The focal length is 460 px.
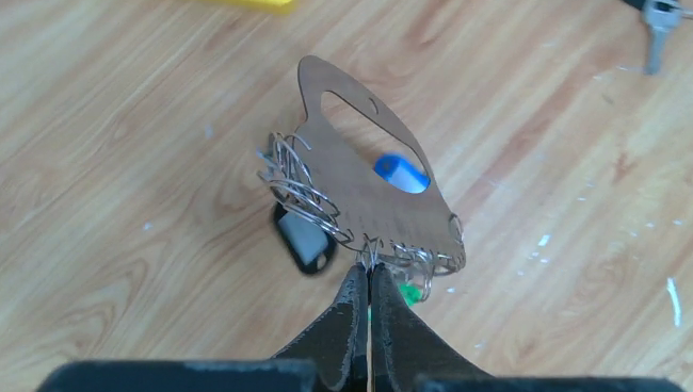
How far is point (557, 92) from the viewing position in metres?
0.30

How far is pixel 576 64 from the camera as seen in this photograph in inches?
11.89

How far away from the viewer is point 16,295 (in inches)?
10.21

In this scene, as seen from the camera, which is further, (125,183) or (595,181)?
(595,181)

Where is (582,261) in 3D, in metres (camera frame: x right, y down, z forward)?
(0.157, 0.043, 0.294)

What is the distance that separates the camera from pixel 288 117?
28.1 cm

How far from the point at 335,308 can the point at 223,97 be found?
0.20 meters

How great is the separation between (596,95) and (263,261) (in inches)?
9.56

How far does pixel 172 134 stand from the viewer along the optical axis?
0.27 m

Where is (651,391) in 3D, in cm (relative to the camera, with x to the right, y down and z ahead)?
(2.3, 1.4, 3.2)

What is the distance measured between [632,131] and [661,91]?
37 millimetres

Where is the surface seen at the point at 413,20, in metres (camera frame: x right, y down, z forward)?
(0.042, -0.109, 0.292)

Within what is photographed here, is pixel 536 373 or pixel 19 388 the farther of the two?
pixel 536 373

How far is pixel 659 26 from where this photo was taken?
0.998 ft

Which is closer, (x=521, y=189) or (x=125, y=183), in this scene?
(x=125, y=183)

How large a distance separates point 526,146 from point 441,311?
12.0cm

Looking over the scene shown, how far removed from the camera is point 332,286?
0.28 metres

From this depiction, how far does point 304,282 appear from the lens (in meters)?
0.28

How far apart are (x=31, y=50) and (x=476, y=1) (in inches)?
10.33

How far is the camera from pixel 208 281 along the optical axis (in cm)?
27.0

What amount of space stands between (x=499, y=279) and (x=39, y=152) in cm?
27.9
